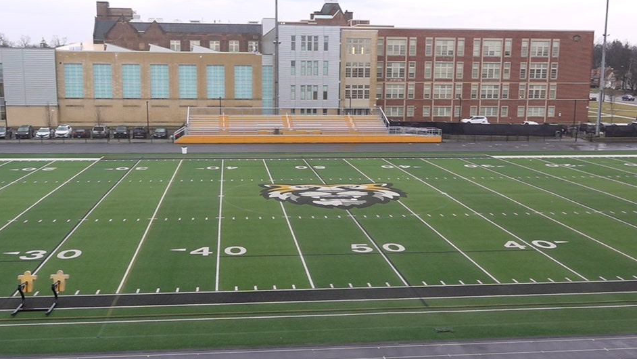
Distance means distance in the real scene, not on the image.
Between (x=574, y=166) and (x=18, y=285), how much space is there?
3778 centimetres

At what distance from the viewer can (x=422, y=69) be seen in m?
79.4

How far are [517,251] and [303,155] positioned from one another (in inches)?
1142

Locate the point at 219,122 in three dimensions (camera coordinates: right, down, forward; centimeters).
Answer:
(-1011, -582, 6759)

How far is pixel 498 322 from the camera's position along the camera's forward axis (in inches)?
676

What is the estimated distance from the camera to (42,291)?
753 inches

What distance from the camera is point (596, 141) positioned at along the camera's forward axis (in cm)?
6410

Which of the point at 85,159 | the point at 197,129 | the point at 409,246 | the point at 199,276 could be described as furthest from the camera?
the point at 197,129

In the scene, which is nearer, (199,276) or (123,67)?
(199,276)

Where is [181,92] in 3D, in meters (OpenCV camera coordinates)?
(-15.16, -9.61, 73.36)

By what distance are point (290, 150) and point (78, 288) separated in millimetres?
36495

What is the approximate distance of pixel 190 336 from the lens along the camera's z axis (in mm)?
15941

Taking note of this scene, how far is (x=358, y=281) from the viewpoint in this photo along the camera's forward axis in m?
20.4

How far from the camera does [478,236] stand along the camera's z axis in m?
26.1

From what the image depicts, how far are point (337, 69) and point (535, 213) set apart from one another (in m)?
46.3

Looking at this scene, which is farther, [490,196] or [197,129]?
[197,129]

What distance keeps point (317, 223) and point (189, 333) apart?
41.1ft

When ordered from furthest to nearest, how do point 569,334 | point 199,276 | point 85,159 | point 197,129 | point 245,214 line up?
point 197,129 > point 85,159 > point 245,214 > point 199,276 > point 569,334

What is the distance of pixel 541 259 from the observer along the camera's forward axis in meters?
23.1

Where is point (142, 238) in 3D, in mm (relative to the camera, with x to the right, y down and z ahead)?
(-6761, 2245, 25255)

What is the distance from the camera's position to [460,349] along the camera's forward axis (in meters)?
15.4

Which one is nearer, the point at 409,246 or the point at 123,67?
the point at 409,246

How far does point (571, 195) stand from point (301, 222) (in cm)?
1557
